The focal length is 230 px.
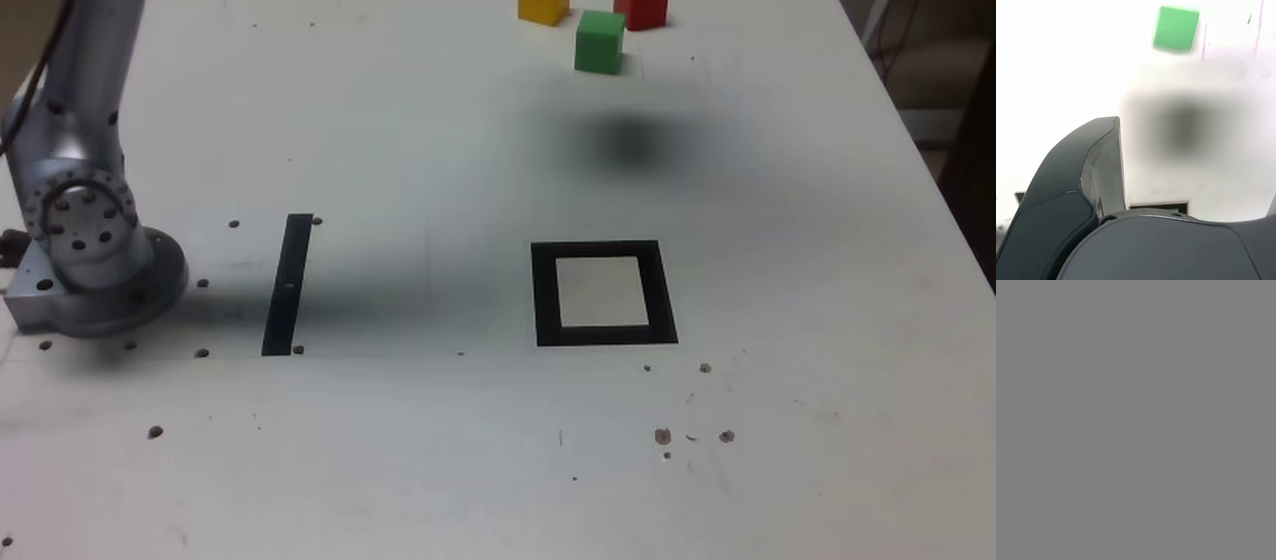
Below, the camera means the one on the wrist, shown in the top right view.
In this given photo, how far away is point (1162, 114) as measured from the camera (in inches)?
12.49

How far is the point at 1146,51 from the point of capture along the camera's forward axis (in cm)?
28.3

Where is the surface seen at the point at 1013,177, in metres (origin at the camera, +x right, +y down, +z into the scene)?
(-0.201, 0.061, 0.356)

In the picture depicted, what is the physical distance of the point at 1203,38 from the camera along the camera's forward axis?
0.915ft

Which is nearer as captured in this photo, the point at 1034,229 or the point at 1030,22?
the point at 1034,229

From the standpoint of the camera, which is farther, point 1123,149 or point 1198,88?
point 1123,149

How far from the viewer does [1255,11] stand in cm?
26.8

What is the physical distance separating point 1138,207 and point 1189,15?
287mm

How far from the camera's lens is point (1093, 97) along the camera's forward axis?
30.5 centimetres

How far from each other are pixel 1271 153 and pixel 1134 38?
0.827 feet

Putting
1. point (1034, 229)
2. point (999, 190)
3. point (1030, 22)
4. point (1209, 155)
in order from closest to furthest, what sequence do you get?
point (1034, 229), point (1030, 22), point (1209, 155), point (999, 190)

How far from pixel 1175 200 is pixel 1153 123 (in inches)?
5.49

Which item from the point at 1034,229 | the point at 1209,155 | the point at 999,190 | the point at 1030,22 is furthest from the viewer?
the point at 999,190

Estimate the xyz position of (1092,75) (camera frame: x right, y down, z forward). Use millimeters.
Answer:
(-58, -84, 293)

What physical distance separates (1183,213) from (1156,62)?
249mm

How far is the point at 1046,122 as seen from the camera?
319 millimetres

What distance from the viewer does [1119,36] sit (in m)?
0.28

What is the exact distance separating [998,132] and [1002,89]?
68 millimetres

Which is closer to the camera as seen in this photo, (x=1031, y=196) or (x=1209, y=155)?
(x=1031, y=196)

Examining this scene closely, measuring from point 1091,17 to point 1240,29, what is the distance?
6.91 inches

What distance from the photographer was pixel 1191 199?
37.7 centimetres

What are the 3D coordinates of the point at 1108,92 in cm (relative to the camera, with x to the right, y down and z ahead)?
(-3.7, -6.3, 30.3)

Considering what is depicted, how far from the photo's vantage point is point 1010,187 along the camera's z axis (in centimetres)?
36.4
